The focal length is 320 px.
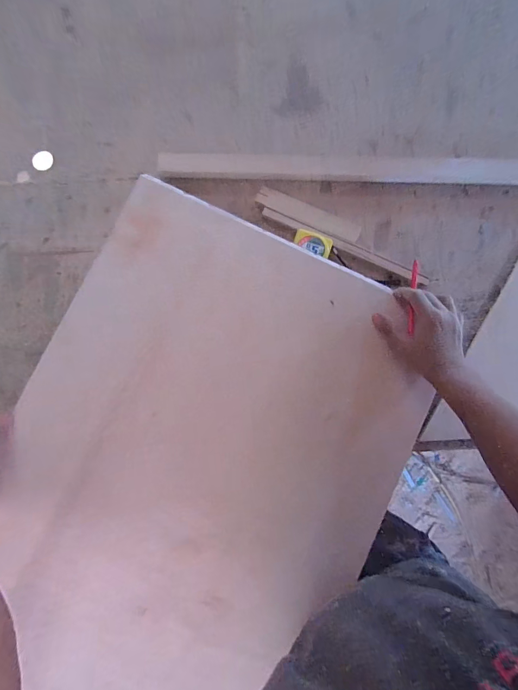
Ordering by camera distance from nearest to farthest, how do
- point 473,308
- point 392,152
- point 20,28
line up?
point 473,308
point 392,152
point 20,28

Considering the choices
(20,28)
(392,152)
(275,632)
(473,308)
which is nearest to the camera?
(275,632)

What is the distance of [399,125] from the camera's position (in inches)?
24.44

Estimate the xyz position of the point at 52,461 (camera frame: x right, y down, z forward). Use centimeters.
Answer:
(-31.2, 17.6, 48.9)

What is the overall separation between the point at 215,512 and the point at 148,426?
0.542 feet

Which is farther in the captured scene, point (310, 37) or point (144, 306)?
point (310, 37)

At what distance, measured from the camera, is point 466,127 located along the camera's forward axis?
623 millimetres

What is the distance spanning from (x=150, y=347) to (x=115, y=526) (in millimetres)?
272

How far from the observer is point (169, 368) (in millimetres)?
518

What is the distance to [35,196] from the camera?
63.1 centimetres

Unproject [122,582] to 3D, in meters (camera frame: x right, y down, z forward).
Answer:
(-0.198, 0.346, 0.472)

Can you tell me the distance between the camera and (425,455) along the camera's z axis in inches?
51.39

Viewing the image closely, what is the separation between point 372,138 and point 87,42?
621 mm

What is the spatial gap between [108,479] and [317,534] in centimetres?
32.8

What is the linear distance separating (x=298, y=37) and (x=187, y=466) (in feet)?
2.763

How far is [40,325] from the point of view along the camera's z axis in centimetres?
58.9

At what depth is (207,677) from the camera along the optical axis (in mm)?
431

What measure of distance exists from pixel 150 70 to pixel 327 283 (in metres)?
0.576

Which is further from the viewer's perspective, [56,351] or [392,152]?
[392,152]

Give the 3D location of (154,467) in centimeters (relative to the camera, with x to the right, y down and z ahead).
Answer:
(-15.9, 18.7, 49.3)

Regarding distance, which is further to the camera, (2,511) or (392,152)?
(392,152)

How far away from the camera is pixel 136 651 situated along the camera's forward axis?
17.69 inches

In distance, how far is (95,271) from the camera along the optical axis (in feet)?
1.692
